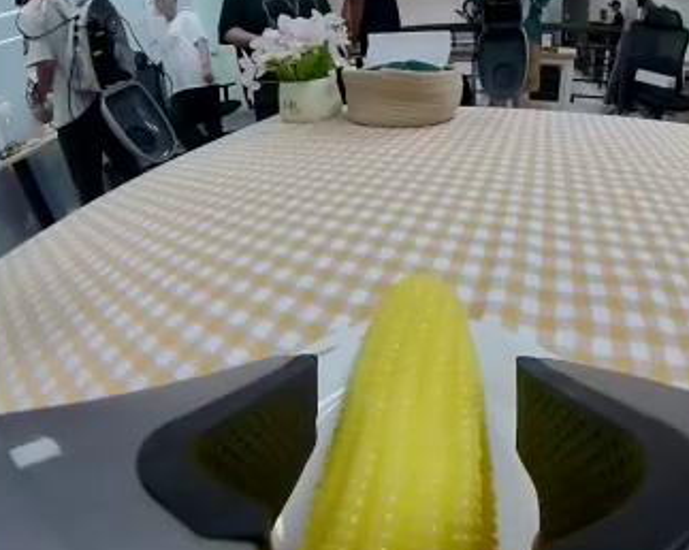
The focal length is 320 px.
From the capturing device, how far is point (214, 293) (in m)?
0.22

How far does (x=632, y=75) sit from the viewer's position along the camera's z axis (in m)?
1.42

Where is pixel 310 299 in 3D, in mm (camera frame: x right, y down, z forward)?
(-21, 15, 202)

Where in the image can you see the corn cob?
[404, 497]

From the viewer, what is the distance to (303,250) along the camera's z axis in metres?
0.24

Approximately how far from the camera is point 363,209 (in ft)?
0.89

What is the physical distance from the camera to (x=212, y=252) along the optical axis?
0.26 metres

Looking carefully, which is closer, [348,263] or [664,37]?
[348,263]

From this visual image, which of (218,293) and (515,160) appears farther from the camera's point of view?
(515,160)

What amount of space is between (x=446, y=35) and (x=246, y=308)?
1.594ft

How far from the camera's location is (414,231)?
9.22 inches

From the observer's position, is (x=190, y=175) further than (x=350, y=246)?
Yes

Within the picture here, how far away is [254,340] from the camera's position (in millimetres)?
185

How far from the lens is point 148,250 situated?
281 millimetres

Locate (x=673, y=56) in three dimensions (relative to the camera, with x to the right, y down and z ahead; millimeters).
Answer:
(2377, -1493, 1221)

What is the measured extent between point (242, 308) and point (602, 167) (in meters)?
0.36

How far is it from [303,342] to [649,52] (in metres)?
2.99

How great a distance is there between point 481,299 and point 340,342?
8.0cm
